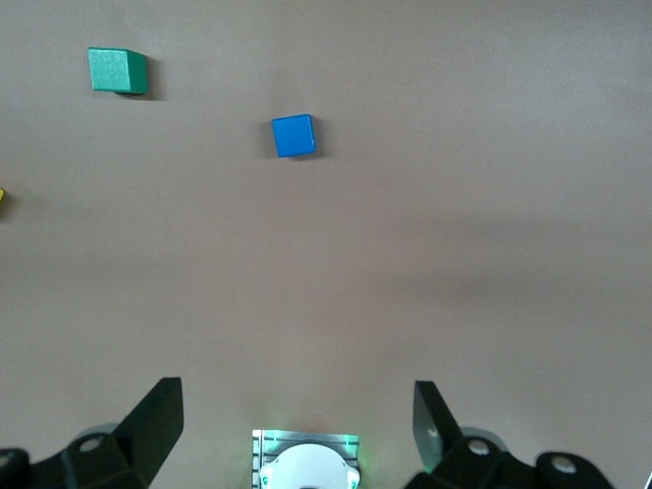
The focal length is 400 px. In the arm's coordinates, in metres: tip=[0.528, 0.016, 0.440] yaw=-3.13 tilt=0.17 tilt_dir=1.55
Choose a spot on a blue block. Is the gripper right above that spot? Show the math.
Blue block: at (292, 131)
Spot straight below the gripper: (319, 202)
Offset right in the image ≈ -0.033 m
Offset up in the image ≈ 0.101 m
Image right, in the arm's axes = (cos(yaw), sin(yaw)) = (cos(-3.13), sin(-3.13)) = (-1.000, -0.012)
Image up, in the arm's axes = (-sin(yaw), cos(yaw)) = (0.012, -1.000)
Move = offset right × image right + offset up × image up = -0.033 × (-1.000, -0.012) + 0.101 × (0.012, -1.000) = (0.034, -0.101) m
Goal = tip + move = (0.528, 0.016) + (0.034, -0.101) = (0.562, -0.085) m
Length of the move = √(0.034² + (-0.101)²) = 0.107 m
Lined up (within 0.02 m)? 0.107 ≥ 0.02, so no
